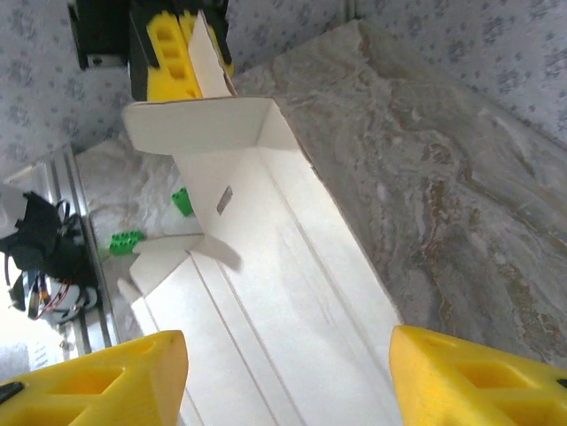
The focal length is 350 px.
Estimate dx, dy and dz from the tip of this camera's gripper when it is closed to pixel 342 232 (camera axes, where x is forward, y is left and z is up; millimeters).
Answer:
(31, -20, 29)

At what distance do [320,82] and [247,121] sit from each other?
2.072 feet

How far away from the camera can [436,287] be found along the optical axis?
45.6 centimetres

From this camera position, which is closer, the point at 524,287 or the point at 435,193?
the point at 524,287

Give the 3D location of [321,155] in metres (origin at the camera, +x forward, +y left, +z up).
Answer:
(0.609, -0.064, 0.101)

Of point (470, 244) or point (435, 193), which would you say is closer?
point (470, 244)

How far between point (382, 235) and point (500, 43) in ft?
1.240

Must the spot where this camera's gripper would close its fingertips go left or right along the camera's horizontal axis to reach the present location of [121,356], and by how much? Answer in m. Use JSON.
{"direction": "left", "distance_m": 0.037}

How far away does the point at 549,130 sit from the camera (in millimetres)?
558

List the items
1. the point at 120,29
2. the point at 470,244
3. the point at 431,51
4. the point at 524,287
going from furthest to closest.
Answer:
the point at 431,51, the point at 470,244, the point at 524,287, the point at 120,29

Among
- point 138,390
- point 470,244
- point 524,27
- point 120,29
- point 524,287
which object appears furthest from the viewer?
point 524,27

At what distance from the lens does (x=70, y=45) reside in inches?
24.60

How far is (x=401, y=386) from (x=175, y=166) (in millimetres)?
631

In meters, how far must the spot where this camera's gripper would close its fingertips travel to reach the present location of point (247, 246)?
0.118

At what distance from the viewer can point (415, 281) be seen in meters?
0.465

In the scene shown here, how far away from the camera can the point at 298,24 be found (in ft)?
2.685

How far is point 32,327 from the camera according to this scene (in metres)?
0.527

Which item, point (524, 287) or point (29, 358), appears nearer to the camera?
point (524, 287)

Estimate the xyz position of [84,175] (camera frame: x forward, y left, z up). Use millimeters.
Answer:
(688, 401, 76)

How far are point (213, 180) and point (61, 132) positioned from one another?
2.214 feet

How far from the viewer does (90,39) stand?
0.214m

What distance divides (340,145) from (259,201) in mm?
467

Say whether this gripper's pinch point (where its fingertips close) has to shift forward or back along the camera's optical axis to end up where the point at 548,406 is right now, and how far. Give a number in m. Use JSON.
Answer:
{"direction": "back", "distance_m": 0.035}

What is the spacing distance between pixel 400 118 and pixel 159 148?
0.575 metres

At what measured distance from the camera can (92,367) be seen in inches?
2.82

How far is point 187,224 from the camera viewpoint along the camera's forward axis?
0.579 m

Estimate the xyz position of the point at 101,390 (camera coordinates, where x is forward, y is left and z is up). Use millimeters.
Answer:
(73, 39, -38)
